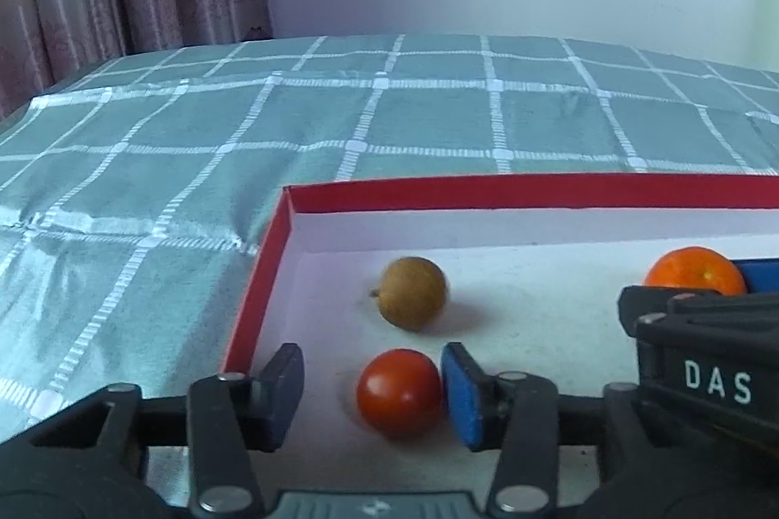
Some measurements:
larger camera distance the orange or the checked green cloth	The checked green cloth.
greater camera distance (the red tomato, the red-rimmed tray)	The red-rimmed tray.
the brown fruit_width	26 millimeters.
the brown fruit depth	177 millimeters.
